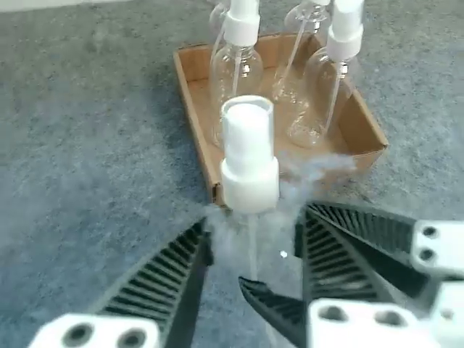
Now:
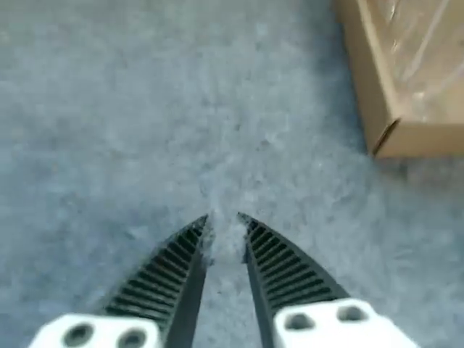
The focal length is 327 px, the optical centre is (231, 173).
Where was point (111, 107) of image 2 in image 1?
out of view
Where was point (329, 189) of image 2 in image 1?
hidden
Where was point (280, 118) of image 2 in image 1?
[144, 188]
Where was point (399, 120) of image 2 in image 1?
[218, 184]
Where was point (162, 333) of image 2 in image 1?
on the gripper
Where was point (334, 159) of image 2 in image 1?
[187, 213]
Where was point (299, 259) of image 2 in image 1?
on the gripper
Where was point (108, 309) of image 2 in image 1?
on the gripper
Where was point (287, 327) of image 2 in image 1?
on the gripper
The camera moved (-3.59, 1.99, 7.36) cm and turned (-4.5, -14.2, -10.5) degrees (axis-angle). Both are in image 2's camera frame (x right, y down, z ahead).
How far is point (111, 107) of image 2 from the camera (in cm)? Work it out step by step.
Match in image 1: out of view, so can't triangulate
Depth ≈ 23.3 cm
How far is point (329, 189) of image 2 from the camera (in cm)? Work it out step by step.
Match in image 1: hidden, so can't triangulate
Depth ≈ 19.7 cm
